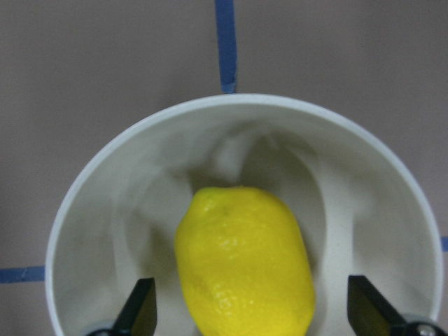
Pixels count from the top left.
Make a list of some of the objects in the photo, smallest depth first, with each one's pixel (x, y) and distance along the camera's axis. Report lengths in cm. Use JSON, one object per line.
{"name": "yellow lemon", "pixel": [243, 269], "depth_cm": 13.2}
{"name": "white bowl", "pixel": [358, 208], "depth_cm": 17.4}

